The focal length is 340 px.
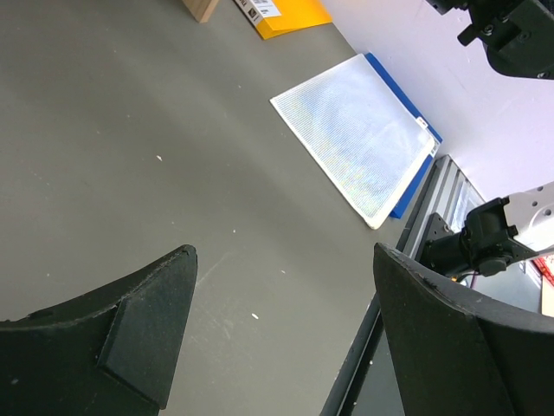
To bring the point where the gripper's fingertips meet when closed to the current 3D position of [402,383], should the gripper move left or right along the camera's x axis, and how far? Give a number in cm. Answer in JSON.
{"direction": "right", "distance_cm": 3.9}

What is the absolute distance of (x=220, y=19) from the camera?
47.6 centimetres

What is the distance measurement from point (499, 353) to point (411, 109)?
2.388ft

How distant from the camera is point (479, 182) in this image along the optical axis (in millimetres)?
772

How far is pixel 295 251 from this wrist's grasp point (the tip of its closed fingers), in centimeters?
25.5

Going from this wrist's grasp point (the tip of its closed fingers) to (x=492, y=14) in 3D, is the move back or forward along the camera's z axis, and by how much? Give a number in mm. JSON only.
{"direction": "forward", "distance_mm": 64}

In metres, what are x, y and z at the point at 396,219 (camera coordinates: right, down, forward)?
(0.187, 0.018, 0.548)

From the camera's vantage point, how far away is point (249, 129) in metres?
0.431

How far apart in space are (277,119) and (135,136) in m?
0.200

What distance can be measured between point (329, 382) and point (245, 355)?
108 millimetres

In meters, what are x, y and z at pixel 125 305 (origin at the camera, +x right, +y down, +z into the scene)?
(-0.039, 0.024, 0.084)

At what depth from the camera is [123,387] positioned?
0.273 feet

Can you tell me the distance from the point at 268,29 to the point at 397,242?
0.383 m

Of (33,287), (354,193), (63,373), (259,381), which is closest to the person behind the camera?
(63,373)

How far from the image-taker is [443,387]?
82mm

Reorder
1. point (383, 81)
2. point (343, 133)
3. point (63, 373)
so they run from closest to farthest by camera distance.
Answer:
point (63, 373) → point (343, 133) → point (383, 81)

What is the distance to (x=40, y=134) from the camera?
0.935ft

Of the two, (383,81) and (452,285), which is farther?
(383,81)

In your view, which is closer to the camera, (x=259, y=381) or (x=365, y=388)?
(x=259, y=381)

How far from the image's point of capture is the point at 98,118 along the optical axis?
32.0 cm

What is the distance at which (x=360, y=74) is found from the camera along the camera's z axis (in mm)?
652

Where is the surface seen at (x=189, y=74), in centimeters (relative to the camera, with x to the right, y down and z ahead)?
(-11.1, -16.2, 40.6)

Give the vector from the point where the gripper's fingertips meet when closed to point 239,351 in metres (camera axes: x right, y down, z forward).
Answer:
(-0.041, 0.116, 0.169)

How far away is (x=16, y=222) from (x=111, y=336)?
0.240 meters

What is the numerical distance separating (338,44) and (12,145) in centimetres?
57.2

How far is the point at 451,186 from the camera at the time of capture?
714 millimetres

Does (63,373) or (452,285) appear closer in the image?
(63,373)
